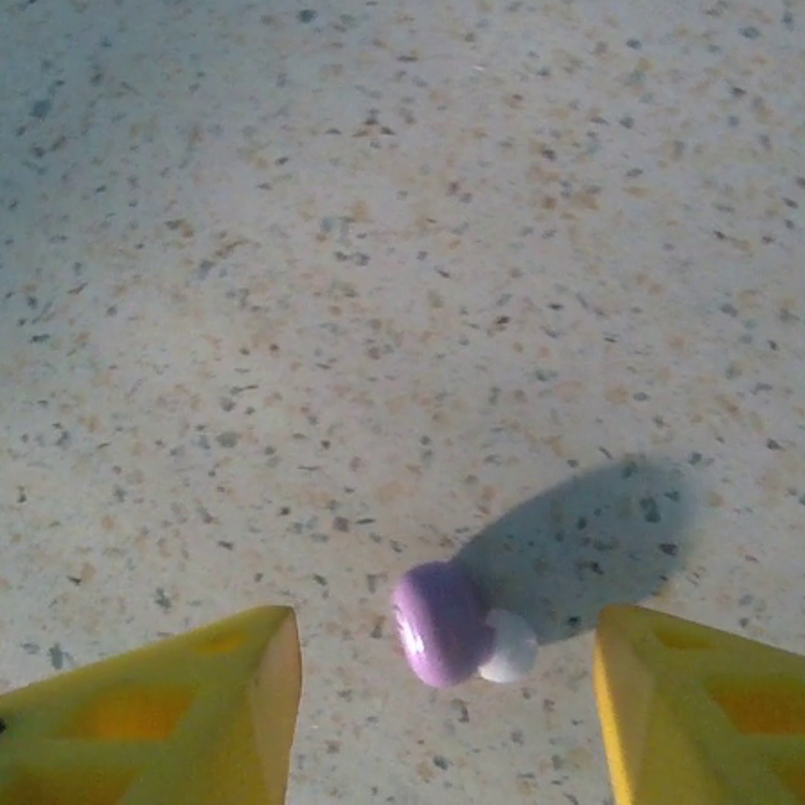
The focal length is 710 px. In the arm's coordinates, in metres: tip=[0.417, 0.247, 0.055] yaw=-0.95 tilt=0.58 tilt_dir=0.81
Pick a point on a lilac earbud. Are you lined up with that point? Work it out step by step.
Lilac earbud: pixel (455, 638)
Where the gripper would land: (468, 593)
Error right in the image: about -0.002 m
Error up in the image: about -0.007 m
Image right, in the arm's axes = (cos(yaw), sin(yaw)) = (cos(-0.95), sin(-0.95)) = (0.582, -0.813)
Image up, in the arm's axes = (-sin(yaw), cos(yaw)) = (0.813, 0.582)
Move = error right * image right + error up * image up = -0.002 * (0.582, -0.813) + (-0.007) * (0.813, 0.582) = (-0.007, -0.002) m
Goal = tip + move = (0.417, 0.247) + (-0.007, -0.002) = (0.410, 0.245) m
Length of the move = sqrt((-0.007)^2 + (-0.002)^2) = 0.007 m
Lined up (within 0.02 m)? 0.007 < 0.02, so yes
